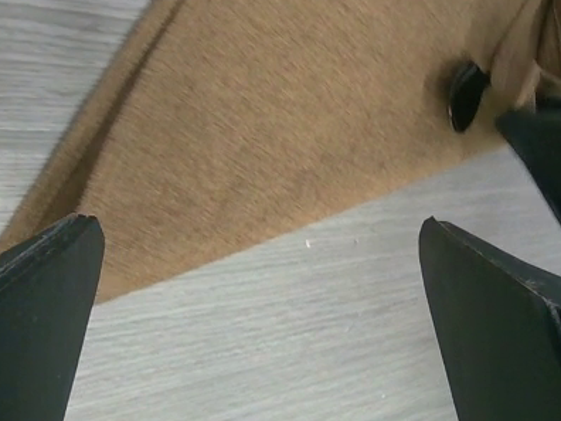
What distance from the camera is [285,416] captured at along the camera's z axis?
0.336 meters

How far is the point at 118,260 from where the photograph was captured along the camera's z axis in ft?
0.773

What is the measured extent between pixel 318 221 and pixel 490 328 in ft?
0.644

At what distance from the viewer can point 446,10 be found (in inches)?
11.70

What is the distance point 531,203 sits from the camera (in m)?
0.406

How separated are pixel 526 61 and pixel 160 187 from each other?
242 millimetres

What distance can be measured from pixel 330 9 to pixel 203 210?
11.2 centimetres

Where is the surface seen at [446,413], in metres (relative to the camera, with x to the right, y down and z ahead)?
(0.126, 0.152, 0.434)

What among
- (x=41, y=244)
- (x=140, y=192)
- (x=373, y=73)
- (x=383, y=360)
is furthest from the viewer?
(x=383, y=360)

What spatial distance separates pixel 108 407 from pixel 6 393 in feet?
0.601

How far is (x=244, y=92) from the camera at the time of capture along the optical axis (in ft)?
0.818

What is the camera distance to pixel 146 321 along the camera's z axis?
0.863 ft

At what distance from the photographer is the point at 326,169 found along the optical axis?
0.934ft

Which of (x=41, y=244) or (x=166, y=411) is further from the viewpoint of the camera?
(x=166, y=411)

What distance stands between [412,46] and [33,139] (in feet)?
0.641

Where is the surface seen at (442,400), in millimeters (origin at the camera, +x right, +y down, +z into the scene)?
(120, 140, 424)

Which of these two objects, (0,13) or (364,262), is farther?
(364,262)

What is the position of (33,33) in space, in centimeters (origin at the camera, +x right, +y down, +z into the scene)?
(-9.0, -6.4, 19.5)

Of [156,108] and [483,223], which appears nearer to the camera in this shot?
[156,108]

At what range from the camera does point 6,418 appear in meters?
0.098

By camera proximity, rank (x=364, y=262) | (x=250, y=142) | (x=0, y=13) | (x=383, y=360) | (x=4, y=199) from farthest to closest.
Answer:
(x=383, y=360), (x=364, y=262), (x=250, y=142), (x=4, y=199), (x=0, y=13)

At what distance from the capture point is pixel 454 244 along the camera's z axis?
0.415 feet

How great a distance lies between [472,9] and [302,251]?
0.167 metres
